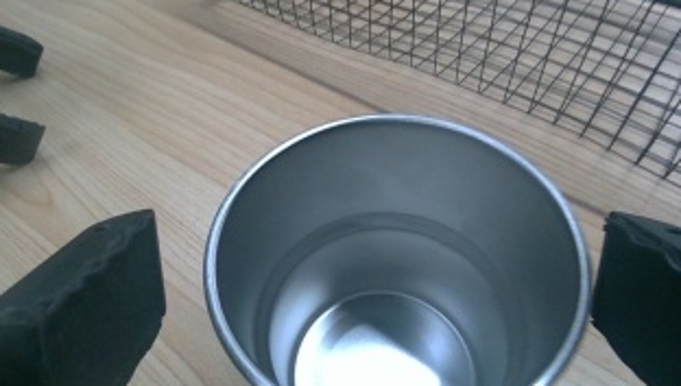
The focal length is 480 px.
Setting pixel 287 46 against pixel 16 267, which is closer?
pixel 16 267

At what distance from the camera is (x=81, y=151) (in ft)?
0.80

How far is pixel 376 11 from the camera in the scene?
0.31 metres

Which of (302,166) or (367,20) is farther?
(367,20)

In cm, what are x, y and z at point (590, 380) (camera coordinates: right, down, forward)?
(8.4, 6.3, 15.8)

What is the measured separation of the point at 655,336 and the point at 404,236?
0.09m

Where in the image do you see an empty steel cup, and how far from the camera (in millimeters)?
(398, 291), 176 millimeters

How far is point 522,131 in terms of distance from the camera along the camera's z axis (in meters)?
0.23

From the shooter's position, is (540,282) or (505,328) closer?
(540,282)

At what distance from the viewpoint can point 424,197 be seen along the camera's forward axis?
0.14 meters

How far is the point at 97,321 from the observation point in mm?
66

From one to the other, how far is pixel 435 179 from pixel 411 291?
5.4cm

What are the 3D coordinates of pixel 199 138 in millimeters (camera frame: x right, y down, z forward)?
(-73, -28, 245)

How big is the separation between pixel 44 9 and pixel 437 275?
13.67 inches

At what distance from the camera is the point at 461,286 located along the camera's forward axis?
154 millimetres

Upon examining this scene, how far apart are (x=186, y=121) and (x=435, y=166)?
16.6cm

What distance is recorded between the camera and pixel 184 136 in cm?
24.7

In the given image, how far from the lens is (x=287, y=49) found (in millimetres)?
292
